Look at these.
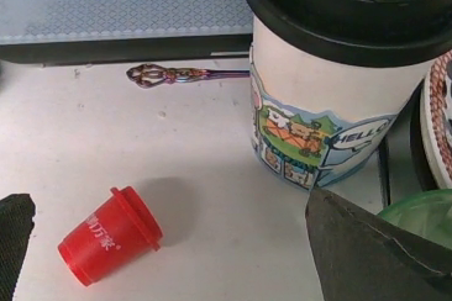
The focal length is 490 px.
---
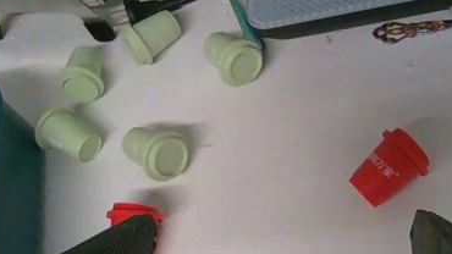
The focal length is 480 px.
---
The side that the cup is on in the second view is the right.
